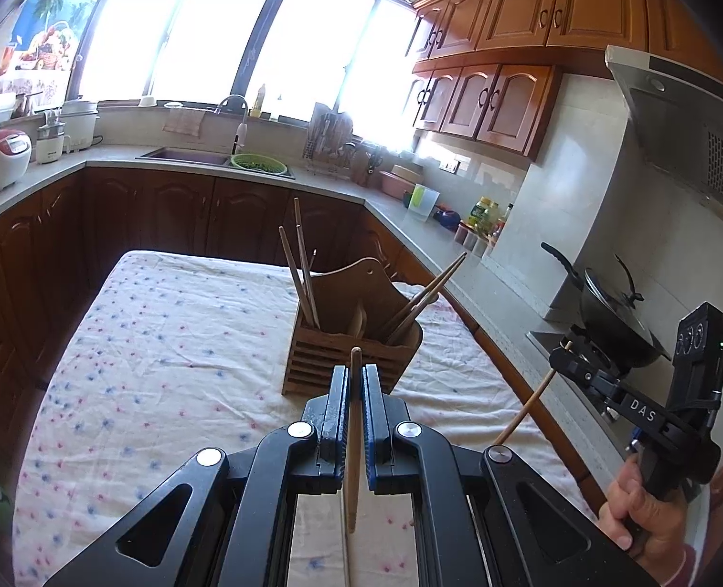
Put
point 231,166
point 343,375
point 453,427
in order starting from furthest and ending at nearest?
point 231,166 > point 453,427 > point 343,375

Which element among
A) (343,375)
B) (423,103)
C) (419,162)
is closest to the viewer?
(343,375)

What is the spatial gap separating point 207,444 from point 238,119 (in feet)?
5.70

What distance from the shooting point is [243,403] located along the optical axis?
321 millimetres

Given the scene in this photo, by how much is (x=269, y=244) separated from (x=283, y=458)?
1.39 metres

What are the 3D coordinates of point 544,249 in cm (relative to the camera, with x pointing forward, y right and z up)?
(83.0, 60.1, 14.7)

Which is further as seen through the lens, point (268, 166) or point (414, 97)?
point (414, 97)

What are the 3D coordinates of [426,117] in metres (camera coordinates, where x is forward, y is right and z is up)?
(1.423, 0.374, 0.991)

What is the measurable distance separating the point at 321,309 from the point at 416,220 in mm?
1111

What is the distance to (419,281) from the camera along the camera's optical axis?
3.042ft

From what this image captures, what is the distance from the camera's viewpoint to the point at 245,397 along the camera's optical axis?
32.8cm

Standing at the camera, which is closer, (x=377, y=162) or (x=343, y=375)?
(x=343, y=375)

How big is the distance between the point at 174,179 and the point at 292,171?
0.62 meters

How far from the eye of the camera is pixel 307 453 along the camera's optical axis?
6.8 centimetres

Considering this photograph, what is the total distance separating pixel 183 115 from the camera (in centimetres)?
125.5

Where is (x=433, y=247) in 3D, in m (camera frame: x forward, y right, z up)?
(1.011, 0.255, 0.161)

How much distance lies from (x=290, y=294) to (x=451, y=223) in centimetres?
112.7

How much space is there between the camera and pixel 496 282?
93.1 cm

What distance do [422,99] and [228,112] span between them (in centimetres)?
114.4

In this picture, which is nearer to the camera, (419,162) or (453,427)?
(453,427)

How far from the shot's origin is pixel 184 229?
3.834 feet

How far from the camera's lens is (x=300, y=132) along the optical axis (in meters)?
1.57

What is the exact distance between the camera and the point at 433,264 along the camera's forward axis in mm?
864
